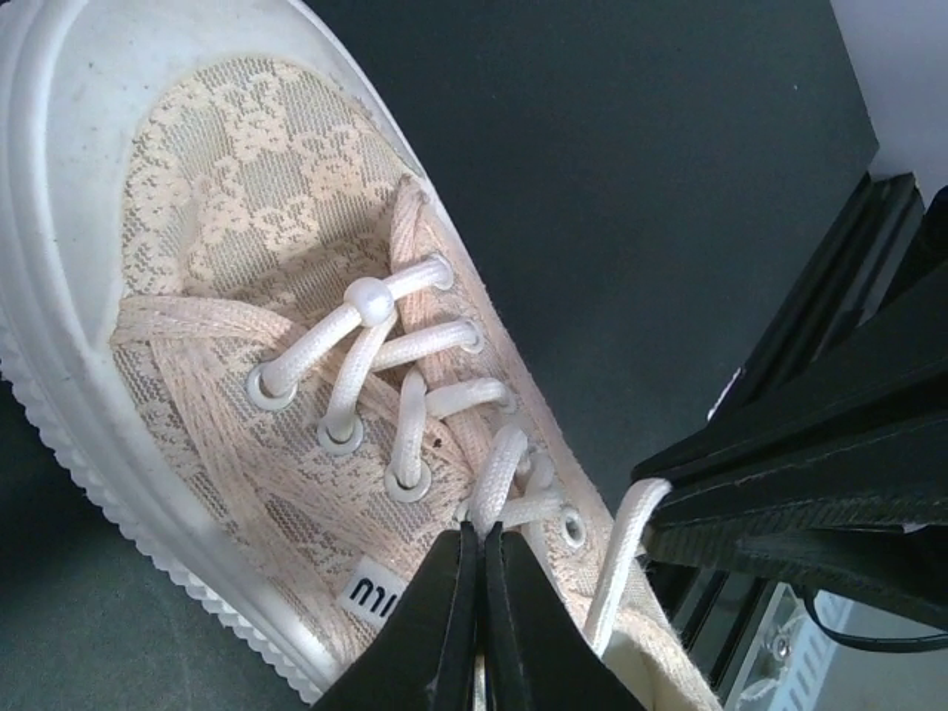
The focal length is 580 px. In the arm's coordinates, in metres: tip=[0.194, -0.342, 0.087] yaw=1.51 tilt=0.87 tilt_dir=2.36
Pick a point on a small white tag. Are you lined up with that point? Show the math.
Small white tag: pixel (374, 591)
Going straight down, the gripper lands at: (411, 544)
Error right in the image ≈ -0.007 m
Error up in the image ≈ -0.008 m
Image right, in the arm's axes = (cos(yaw), sin(yaw)) = (cos(1.51), sin(1.51)) = (0.061, 0.998)
Image up, in the arm's axes = (-sin(yaw), cos(yaw)) = (-0.998, 0.061)
Move = error right × image right + error up × image up = -0.007 × (0.061, 0.998) + (-0.008) × (-0.998, 0.061) = (0.008, -0.007) m
Goal = tip + move = (0.194, -0.342) + (0.008, -0.007) = (0.202, -0.349) m
Distance to move = √(0.008² + (-0.007)²) = 0.011 m
Lined up (within 0.02 m)? 0.011 < 0.02, so yes
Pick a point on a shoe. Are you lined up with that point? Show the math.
Shoe: pixel (258, 348)
Going straight down, the gripper lands at: (411, 544)
Error right in the image ≈ -0.028 m
Error up in the image ≈ 0.036 m
Image right, in the arm's axes = (cos(yaw), sin(yaw)) = (cos(1.51), sin(1.51)) = (0.061, 0.998)
Image up, in the arm's axes = (-sin(yaw), cos(yaw)) = (-0.998, 0.061)
Move = error right × image right + error up × image up = -0.028 × (0.061, 0.998) + 0.036 × (-0.998, 0.061) = (-0.038, -0.026) m
Goal = tip + move = (0.194, -0.342) + (-0.038, -0.026) = (0.156, -0.368) m
Distance to move = √((-0.038)² + (-0.026)²) = 0.046 m
Lined up (within 0.02 m)? 0.046 ≥ 0.02, so no
